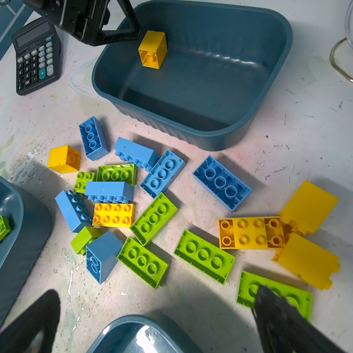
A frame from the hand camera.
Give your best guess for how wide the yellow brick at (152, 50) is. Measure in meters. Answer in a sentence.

Measured across, the yellow brick at (152, 50) comes to 0.047 meters.

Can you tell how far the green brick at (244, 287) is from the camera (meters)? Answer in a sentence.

From where the picture was taken, the green brick at (244, 287) is about 0.210 meters away.

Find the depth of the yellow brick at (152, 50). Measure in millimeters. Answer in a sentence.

The z-distance from the camera to the yellow brick at (152, 50) is 315 millimeters.

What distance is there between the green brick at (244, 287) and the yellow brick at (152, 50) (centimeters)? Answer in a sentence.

The vector from the green brick at (244, 287) to the yellow brick at (152, 50) has a length of 33.3 centimeters.

